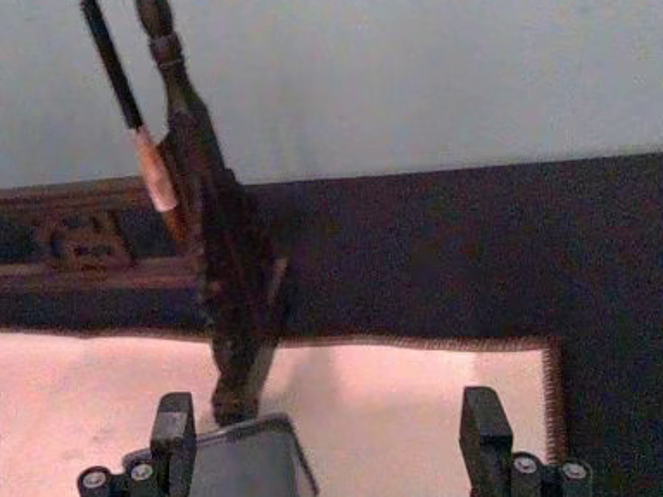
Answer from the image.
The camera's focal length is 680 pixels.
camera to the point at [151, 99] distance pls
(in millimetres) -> 463 millimetres.
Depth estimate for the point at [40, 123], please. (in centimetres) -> It's roughly 49.6 centimetres from the lens.
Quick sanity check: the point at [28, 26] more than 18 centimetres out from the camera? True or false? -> True
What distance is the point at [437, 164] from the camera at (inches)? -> Around 17.8 inches.
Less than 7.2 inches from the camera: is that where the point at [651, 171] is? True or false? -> False
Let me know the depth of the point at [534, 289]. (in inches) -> 13.5 inches or so.
